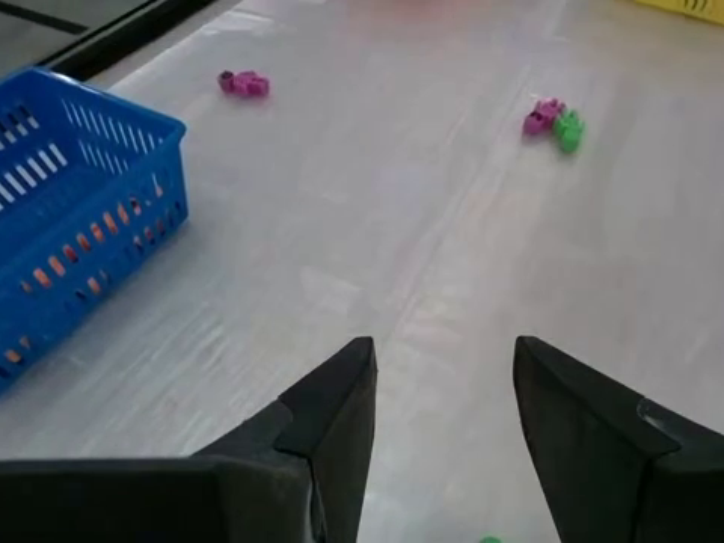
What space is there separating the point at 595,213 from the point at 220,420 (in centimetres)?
21.7

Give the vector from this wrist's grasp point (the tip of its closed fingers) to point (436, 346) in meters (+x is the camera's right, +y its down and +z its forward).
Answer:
(0.015, 0.013, 0.109)

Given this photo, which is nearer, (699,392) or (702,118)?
(699,392)

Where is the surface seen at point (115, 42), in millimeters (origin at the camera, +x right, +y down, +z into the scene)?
(-181, -168, 373)

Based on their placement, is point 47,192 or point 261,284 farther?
point 47,192

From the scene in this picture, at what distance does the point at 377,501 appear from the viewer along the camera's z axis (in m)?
0.180

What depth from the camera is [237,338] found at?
0.223 metres

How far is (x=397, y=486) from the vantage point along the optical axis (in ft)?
0.599

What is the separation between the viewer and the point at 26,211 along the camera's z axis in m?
0.264

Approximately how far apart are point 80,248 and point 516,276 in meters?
0.194

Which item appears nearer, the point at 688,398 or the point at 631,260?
the point at 688,398

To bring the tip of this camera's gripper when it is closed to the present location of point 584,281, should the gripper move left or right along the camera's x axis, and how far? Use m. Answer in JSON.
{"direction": "right", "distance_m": 0.093}

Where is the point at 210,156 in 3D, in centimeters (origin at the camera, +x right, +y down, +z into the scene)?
(-9.0, -6.9, 30.0)

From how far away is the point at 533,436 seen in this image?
0.298 ft

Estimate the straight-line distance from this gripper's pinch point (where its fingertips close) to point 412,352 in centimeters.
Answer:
11.0

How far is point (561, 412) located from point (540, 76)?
0.330 metres

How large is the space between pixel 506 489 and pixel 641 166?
21.5 cm

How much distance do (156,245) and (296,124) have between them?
0.123 m

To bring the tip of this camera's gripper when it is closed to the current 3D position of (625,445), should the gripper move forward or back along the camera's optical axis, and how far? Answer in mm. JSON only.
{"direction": "back", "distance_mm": 49}

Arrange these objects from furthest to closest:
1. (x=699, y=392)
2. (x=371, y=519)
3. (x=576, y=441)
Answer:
(x=699, y=392) → (x=371, y=519) → (x=576, y=441)

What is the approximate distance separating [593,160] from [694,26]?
216 millimetres

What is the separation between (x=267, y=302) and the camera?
9.25 inches

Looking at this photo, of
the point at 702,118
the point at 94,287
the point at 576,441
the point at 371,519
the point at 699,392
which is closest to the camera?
the point at 576,441

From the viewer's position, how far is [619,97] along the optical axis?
0.328 m

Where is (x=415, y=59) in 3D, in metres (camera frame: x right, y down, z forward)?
(0.041, -0.159, 0.364)

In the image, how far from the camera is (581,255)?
245mm

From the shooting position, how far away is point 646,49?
14.45 inches
